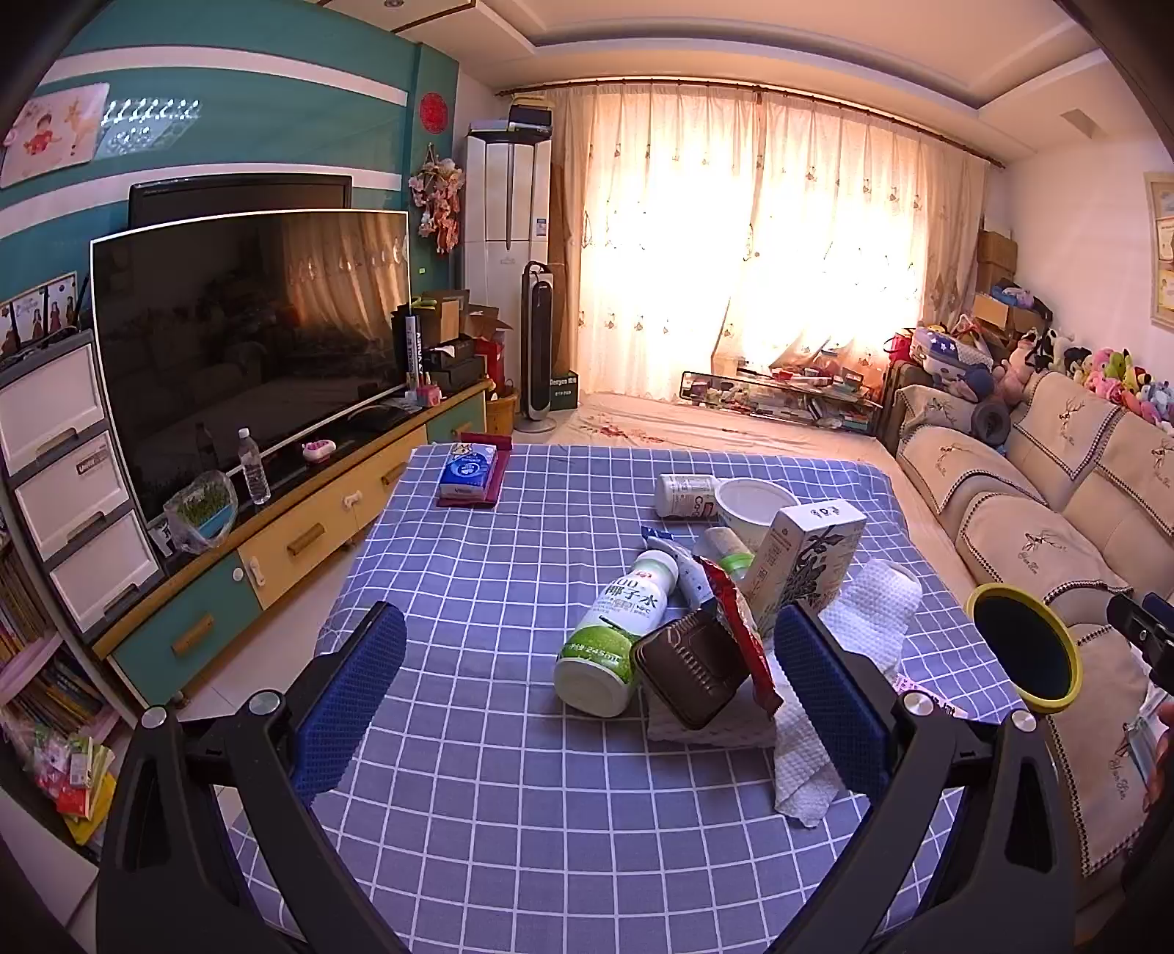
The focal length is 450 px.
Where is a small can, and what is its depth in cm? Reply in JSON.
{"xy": [685, 496], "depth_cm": 47.5}
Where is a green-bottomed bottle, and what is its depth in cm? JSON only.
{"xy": [612, 639], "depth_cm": 27.2}
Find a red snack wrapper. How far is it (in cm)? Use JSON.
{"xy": [737, 632], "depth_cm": 23.8}
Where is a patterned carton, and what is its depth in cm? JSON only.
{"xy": [803, 562], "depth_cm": 28.5}
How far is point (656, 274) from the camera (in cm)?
265.4
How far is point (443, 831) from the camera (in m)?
0.194
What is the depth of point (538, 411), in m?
2.645
